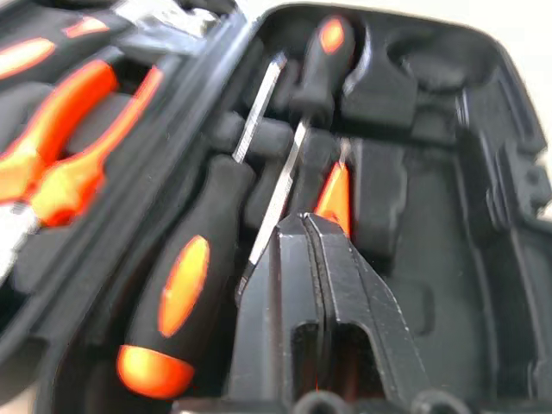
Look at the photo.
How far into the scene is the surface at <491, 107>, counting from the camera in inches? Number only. 6.1
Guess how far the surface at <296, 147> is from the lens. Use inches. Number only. 5.6
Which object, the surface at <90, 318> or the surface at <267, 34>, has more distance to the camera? surface at <267, 34>
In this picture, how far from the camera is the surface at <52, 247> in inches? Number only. 4.1
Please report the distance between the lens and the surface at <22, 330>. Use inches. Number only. 3.5
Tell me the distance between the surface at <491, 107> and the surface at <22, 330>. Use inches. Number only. 7.7
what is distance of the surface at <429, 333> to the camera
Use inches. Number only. 4.4
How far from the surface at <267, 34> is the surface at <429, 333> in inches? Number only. 6.9
